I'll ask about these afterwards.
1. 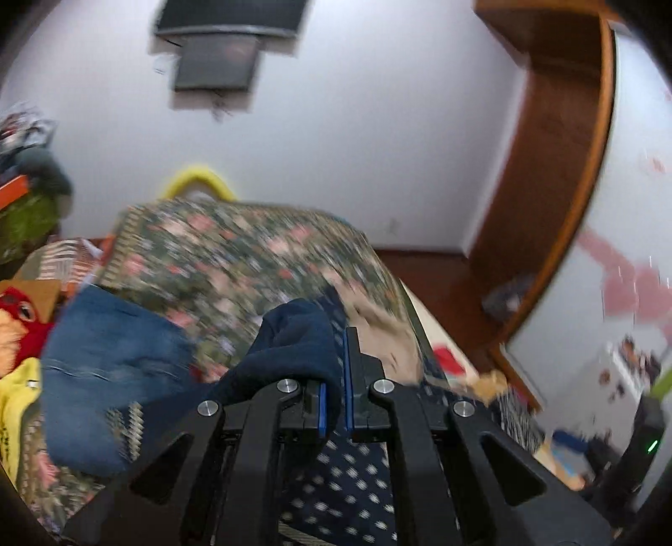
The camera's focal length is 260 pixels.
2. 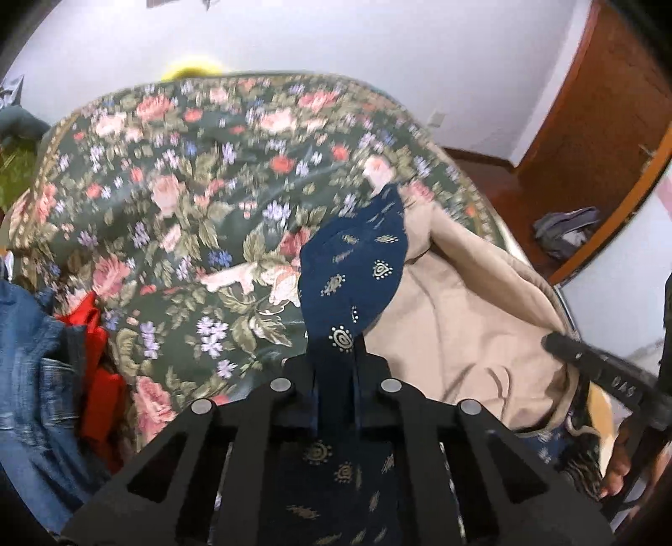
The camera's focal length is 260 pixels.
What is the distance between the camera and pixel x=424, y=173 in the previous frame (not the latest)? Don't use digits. One hundred fifty-six centimetres
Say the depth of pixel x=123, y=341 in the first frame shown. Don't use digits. Twenty-five centimetres
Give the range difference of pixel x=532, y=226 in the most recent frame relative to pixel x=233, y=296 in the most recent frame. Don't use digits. One hundred centimetres
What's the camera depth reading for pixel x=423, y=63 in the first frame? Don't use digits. One hundred seven centimetres
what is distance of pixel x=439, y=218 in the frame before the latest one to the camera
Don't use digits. One hundred eighty-five centimetres
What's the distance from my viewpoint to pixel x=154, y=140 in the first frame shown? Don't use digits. Ninety-two centimetres
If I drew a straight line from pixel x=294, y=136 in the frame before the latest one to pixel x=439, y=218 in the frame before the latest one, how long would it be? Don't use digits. One hundred twenty-four centimetres
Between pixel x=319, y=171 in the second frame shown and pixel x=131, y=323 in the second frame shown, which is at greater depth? Pixel x=319, y=171 in the second frame shown
